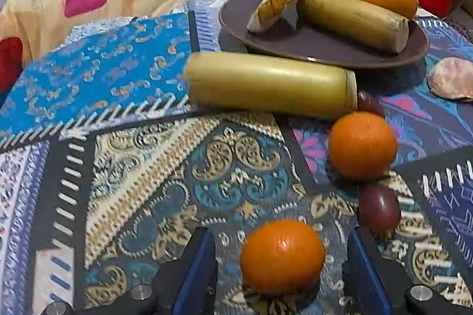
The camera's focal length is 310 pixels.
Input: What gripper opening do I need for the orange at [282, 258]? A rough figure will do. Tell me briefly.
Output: I'd put it at 3 cm.
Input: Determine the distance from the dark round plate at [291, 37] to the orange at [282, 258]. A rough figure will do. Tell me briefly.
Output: That's roughly 20 cm.
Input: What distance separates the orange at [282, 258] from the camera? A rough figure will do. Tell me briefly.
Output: Estimated at 10 cm.
